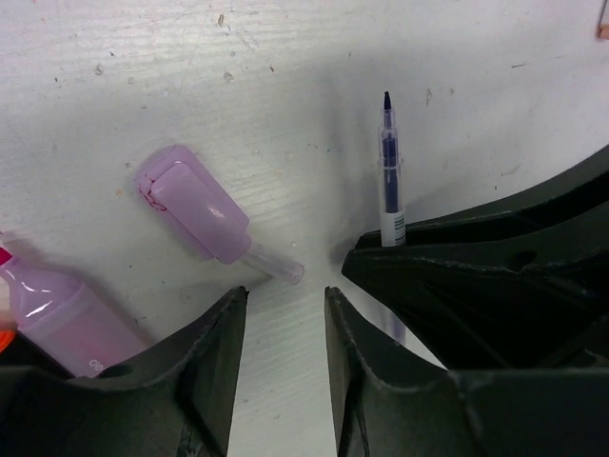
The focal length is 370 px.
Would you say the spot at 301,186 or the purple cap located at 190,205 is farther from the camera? spot at 301,186
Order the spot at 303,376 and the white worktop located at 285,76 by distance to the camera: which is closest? white worktop located at 285,76
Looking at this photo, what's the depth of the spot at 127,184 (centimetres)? 13.1
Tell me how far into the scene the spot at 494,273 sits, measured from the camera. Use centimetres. 11.6
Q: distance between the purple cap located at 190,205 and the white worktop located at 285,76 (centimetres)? 6.3
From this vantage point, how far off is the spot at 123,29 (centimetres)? 11.8
